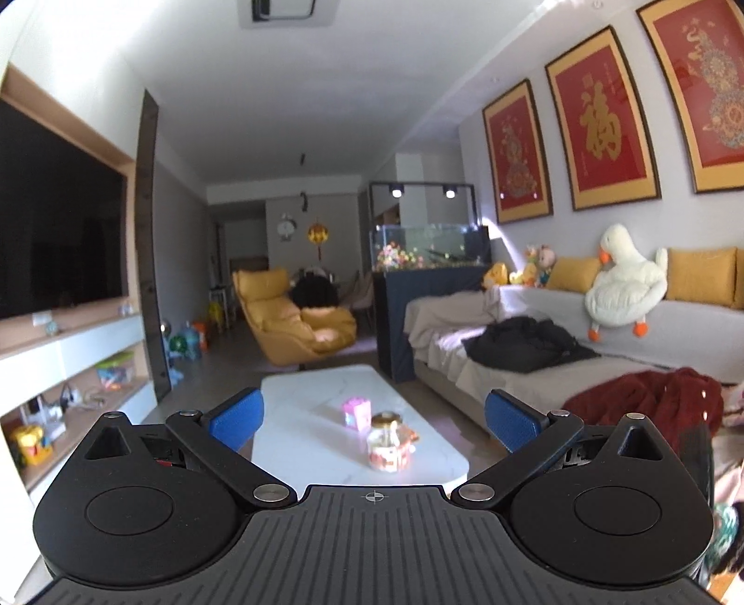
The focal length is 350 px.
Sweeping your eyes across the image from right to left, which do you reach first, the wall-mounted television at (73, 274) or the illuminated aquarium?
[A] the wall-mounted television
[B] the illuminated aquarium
B
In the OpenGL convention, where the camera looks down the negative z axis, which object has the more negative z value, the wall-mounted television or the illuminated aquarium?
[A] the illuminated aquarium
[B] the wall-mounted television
A
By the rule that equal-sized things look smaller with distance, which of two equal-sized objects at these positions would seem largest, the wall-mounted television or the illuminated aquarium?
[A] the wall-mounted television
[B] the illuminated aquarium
A
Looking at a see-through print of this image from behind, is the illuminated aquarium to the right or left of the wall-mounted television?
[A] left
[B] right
A
